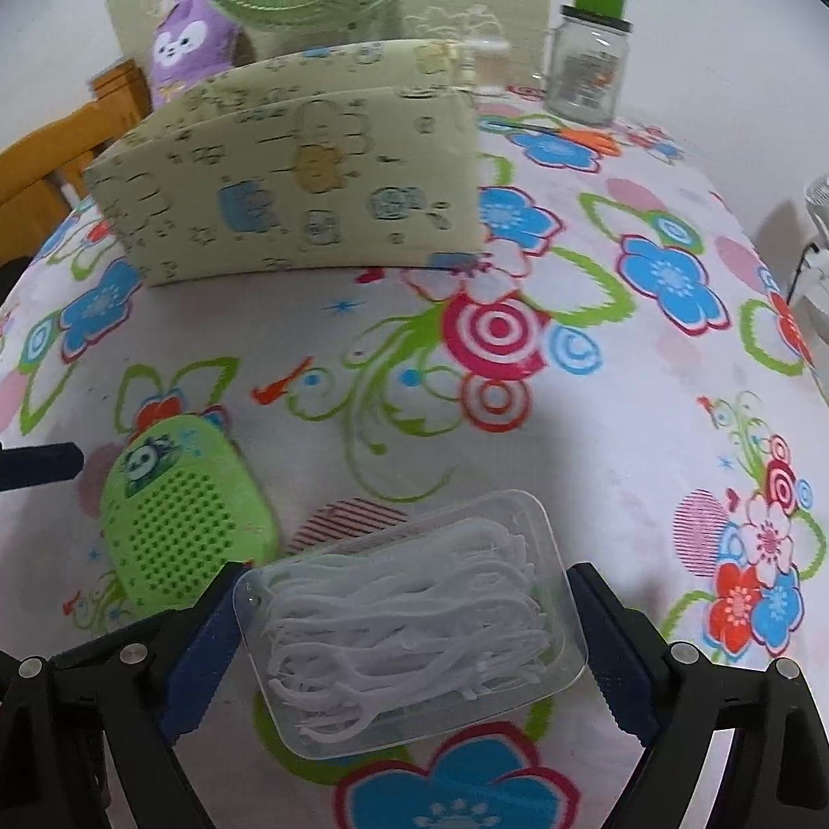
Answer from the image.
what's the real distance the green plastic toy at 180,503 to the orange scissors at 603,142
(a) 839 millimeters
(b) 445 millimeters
(b)
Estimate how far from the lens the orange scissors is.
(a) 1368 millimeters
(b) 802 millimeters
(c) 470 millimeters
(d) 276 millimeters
(d)
